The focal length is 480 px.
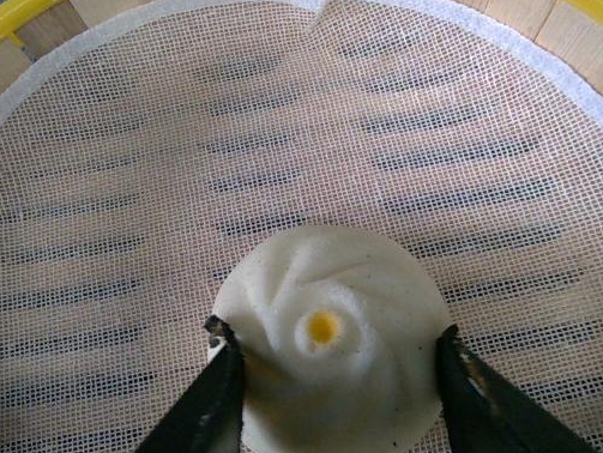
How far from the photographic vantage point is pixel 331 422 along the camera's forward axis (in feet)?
0.291

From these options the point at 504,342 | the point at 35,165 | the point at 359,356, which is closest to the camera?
the point at 359,356

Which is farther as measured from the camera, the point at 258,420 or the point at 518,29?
the point at 518,29

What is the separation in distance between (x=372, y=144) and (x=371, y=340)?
76 mm

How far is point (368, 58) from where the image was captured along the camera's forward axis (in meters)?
0.156

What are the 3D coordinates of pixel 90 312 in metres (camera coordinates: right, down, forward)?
(-0.060, 0.024, 0.134)

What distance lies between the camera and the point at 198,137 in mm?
152

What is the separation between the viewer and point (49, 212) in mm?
145

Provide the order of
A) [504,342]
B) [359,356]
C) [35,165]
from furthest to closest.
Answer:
[35,165], [504,342], [359,356]

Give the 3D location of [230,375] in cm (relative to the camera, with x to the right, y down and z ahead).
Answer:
(-1.2, 2.5, 7.9)

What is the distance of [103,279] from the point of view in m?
0.137

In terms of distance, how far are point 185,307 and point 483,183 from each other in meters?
0.093

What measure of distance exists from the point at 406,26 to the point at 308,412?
0.390ft

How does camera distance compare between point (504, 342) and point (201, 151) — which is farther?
point (201, 151)

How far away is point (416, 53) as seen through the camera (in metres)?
0.153

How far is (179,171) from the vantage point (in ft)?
0.486

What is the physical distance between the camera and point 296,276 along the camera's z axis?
0.311 feet

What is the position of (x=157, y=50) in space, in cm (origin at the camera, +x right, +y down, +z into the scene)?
(-4.6, -5.6, 15.4)

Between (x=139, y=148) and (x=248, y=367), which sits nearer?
(x=248, y=367)

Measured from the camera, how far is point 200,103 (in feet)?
0.509

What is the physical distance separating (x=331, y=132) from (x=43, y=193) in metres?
0.091

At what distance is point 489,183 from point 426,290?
5.8 cm
